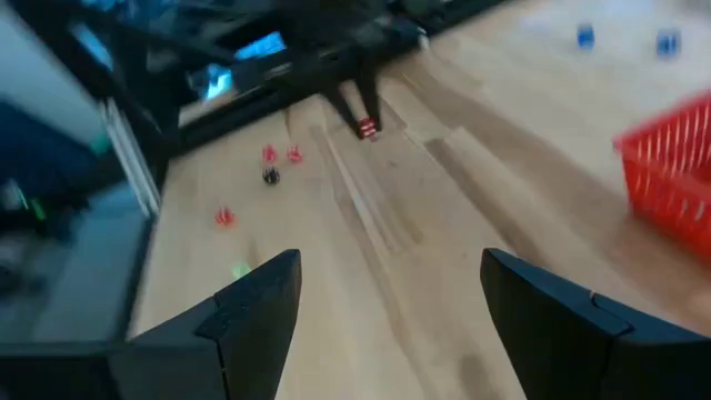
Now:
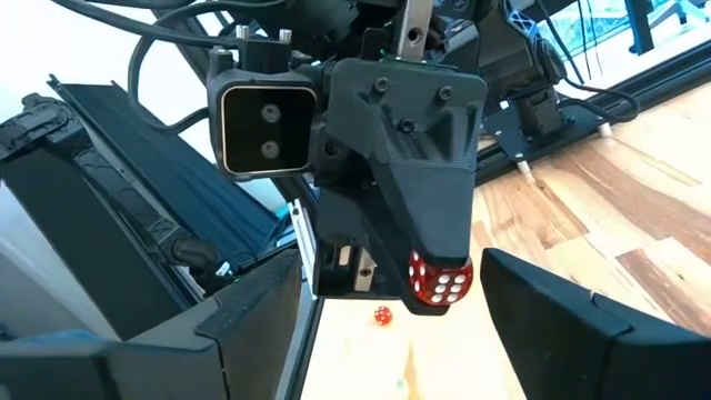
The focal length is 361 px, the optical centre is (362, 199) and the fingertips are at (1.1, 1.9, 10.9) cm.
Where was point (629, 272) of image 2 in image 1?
[433, 155]
